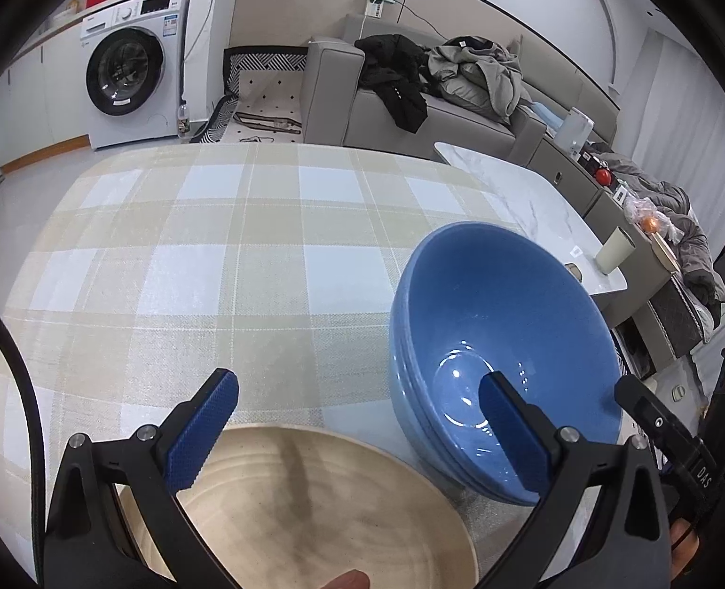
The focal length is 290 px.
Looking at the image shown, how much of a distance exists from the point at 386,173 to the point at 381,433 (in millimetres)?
393

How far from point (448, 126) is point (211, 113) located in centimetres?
156.5

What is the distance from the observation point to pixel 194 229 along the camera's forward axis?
0.283 metres

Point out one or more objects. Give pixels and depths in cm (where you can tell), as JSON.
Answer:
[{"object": "grey sofa", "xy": [365, 110], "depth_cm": 142.8}, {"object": "washing machine", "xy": [130, 72]}, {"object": "beige plate", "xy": [318, 509], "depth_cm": 14.7}, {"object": "checked tablecloth", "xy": [234, 255], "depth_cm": 27.4}]

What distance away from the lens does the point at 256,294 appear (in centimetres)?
25.4

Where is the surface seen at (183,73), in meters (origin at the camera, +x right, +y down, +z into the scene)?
(-1.053, -1.311, 1.073)

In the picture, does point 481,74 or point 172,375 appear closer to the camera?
point 172,375

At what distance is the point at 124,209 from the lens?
276 mm

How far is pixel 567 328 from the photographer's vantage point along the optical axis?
22.0 cm

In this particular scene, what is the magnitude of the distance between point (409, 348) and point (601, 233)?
1.804 meters

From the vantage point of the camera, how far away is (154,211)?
11.25 inches

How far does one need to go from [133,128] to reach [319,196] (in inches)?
73.48

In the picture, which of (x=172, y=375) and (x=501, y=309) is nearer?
(x=172, y=375)

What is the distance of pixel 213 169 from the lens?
362 mm

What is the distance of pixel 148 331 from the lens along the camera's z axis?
0.662 ft

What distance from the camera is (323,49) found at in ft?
3.601

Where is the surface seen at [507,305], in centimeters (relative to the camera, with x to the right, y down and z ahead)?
(13.4, 1.1, 24.4)

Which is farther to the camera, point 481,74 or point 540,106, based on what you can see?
point 540,106
